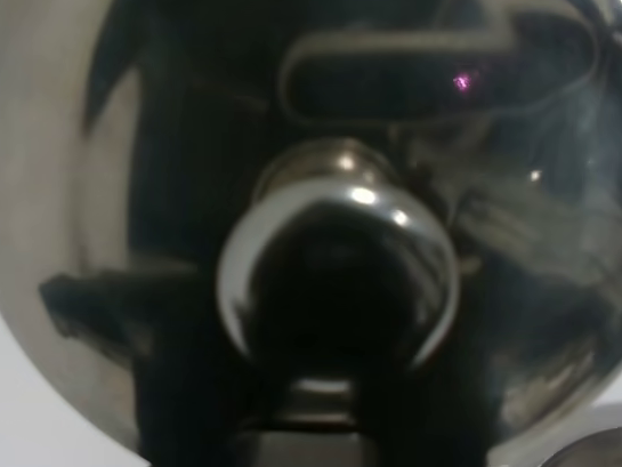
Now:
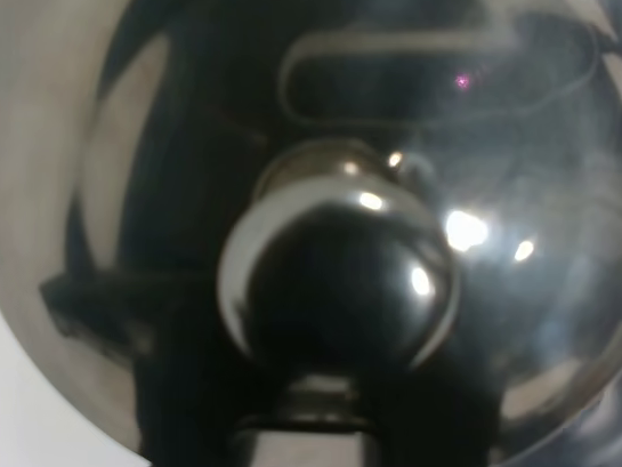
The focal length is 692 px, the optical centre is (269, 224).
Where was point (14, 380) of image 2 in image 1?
out of view
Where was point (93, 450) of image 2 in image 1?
out of view
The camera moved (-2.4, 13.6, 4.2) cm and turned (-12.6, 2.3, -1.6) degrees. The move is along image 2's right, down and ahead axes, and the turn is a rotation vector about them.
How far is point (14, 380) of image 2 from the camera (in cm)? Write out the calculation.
Same point in image 1: out of view, so can't triangulate
Depth by eye ≈ 36.6 cm
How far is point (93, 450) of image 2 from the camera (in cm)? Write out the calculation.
Same point in image 1: out of view, so can't triangulate
Depth by eye ≈ 35.5 cm
